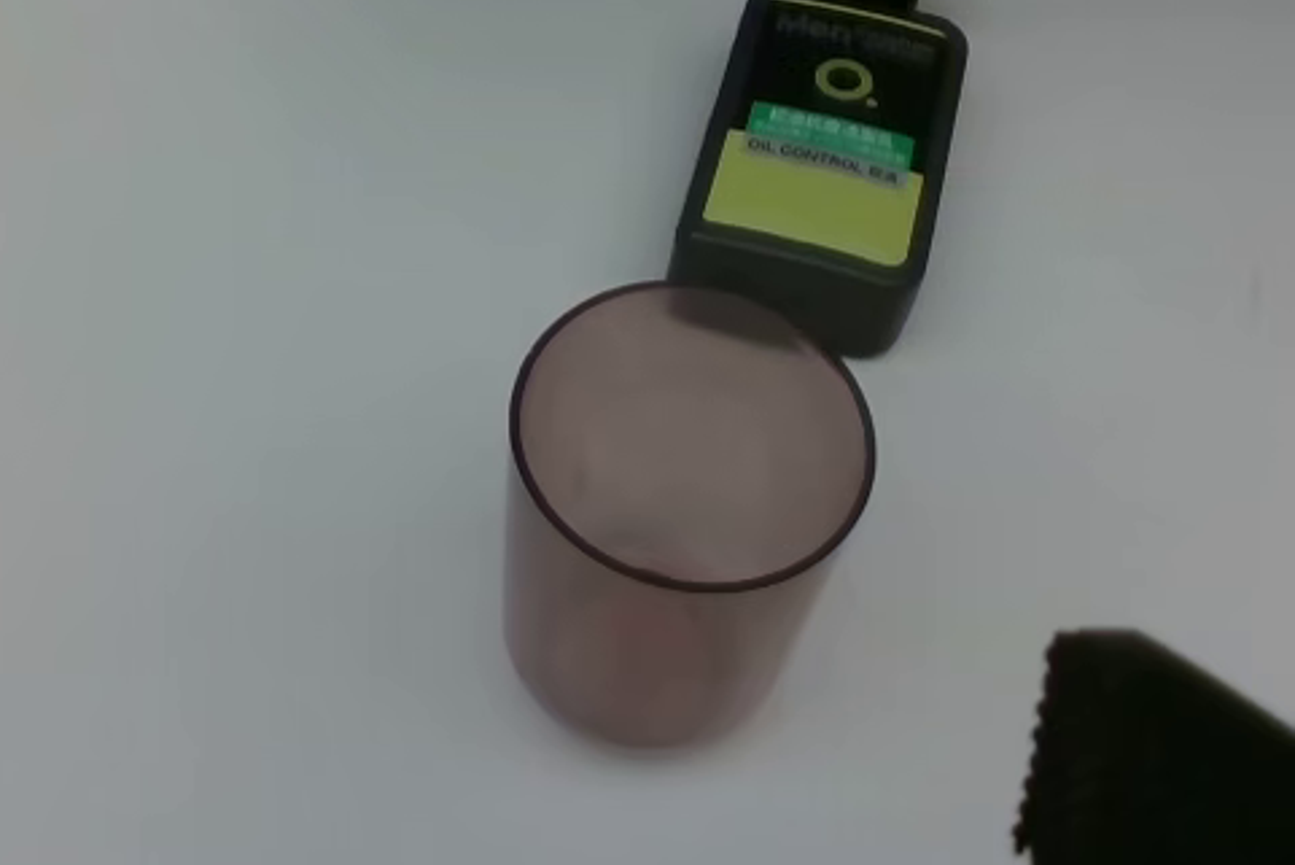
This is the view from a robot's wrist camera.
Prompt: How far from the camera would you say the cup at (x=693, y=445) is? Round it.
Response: 36 centimetres

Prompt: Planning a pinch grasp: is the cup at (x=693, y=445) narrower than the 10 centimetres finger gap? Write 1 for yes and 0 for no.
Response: 1

